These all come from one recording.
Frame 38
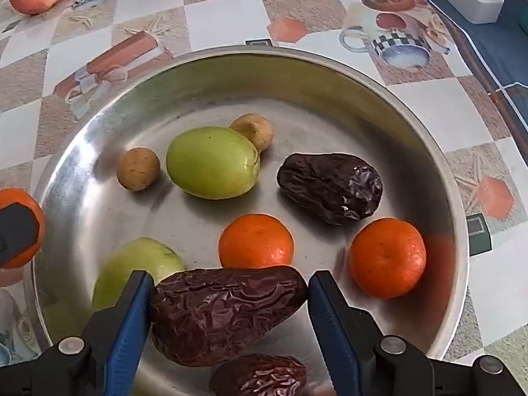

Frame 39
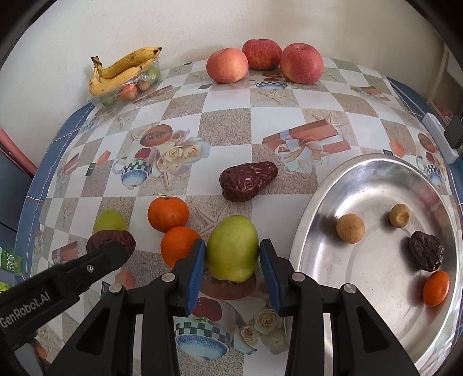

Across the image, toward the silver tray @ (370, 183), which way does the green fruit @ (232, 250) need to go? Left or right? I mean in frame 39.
right
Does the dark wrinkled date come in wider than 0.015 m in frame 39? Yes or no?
yes
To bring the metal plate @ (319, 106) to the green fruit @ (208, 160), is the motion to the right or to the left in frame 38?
left
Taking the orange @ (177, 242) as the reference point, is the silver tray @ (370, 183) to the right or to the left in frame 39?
right
